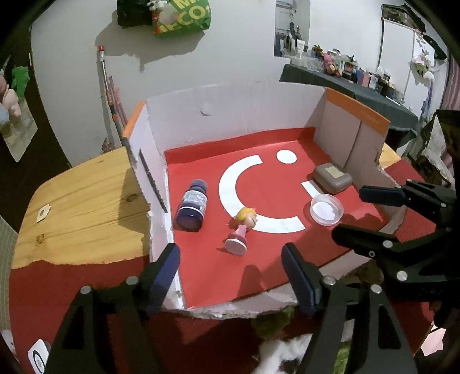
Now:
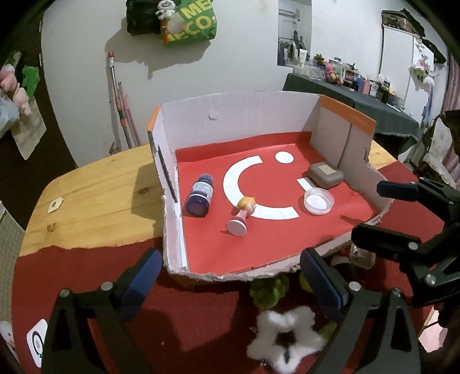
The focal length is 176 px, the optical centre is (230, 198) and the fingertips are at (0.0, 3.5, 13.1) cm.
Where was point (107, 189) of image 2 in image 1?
[94, 195]
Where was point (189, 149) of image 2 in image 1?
[180, 149]
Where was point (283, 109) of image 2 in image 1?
[285, 102]
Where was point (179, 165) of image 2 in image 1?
[169, 168]
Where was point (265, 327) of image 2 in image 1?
[268, 355]
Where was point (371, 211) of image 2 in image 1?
[381, 220]
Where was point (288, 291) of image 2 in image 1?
[293, 318]
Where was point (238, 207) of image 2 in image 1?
[236, 219]
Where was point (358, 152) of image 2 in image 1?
[368, 152]
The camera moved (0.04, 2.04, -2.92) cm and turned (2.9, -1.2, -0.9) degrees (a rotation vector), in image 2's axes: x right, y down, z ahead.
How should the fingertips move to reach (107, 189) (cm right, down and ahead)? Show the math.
Same point in image 1: (94, 195)
Lens distortion: too large to triangulate
Depth ≈ 26.2 cm
Right of the camera ≈ -22.3 cm
Down from the camera ≈ -1.8 cm
Offset = (right, down, depth) - fingertips = (-22.3, -1.8, 26.2) - (0.0, 3.5, 13.1) = (-22.3, -5.3, 13.1) cm
Between the fingers? no
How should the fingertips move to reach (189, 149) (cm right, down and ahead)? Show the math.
Same point in image 1: (180, 149)
Lens distortion: small
Corrected for the turn = (180, 149) rotated by (-2.9, 1.2, 0.9) degrees = (185, 158)
Parallax in y = 158 - 149 = 9 px, too small to triangulate
Depth ≈ 26.8 cm
Right of the camera ≈ -6.5 cm
Down from the camera ≈ -7.9 cm
Offset = (right, down, depth) - fingertips = (-6.5, -7.9, 26.8) - (0.0, 3.5, 13.1) = (-6.5, -11.4, 13.7) cm
Between the fingers? no
